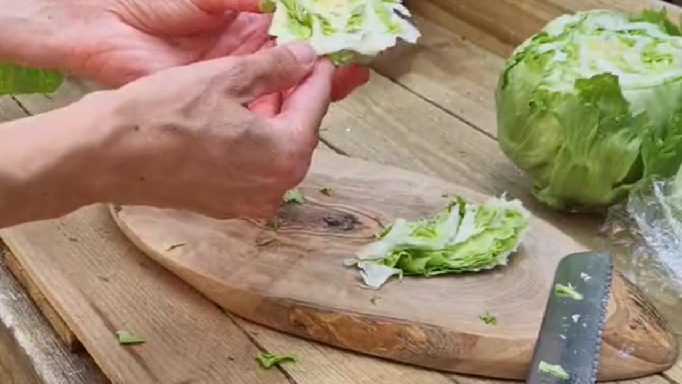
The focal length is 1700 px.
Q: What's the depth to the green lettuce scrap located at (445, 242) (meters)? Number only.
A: 1.058
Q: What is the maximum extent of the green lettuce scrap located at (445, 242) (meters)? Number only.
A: 0.117
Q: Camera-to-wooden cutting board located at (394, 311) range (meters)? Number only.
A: 1.003
